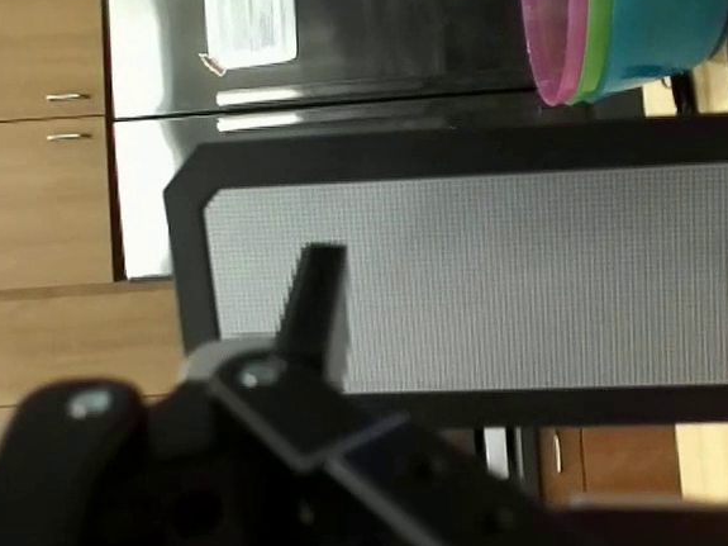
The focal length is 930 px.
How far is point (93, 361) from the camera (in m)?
2.33
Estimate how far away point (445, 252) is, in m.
0.18
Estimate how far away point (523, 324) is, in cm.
18.6
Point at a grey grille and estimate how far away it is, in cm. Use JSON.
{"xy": [536, 278], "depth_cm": 18.3}
